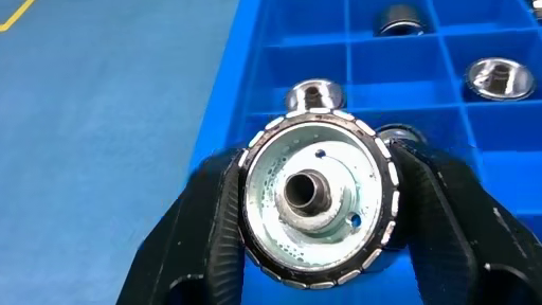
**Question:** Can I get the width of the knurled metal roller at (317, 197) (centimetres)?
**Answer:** 3.2 centimetres

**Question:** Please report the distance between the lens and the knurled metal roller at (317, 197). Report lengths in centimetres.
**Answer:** 8.2 centimetres

